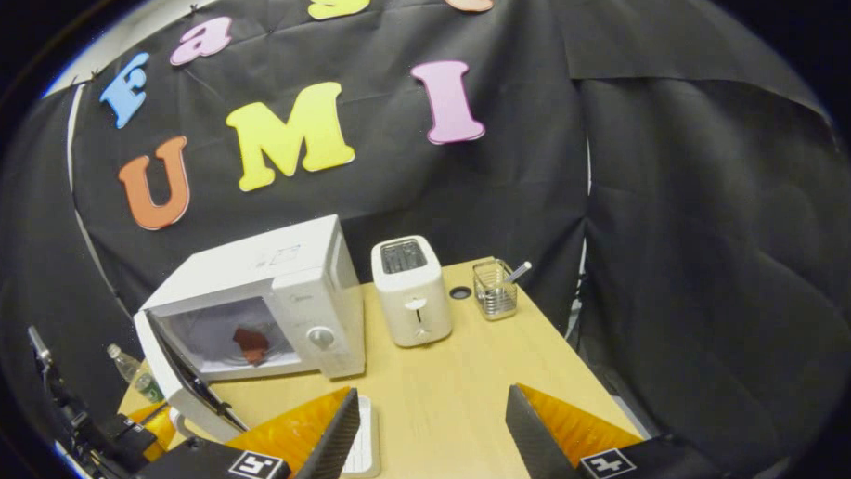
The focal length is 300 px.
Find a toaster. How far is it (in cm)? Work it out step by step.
Location: (408, 289)
Edges: (380, 299), (444, 283)
Span in pixels = √((444 − 380)² + (299 − 283)²) = 66 px
Actual span ≈ 11.9 cm
Distance from the camera = focal length × actual span ÷ span in pixels = 300 × 11.9 ÷ 66 = 54.1 cm
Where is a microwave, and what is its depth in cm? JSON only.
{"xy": [269, 293], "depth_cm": 42.7}
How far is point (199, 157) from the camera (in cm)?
62.1
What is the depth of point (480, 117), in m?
0.726
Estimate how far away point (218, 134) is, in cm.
62.7
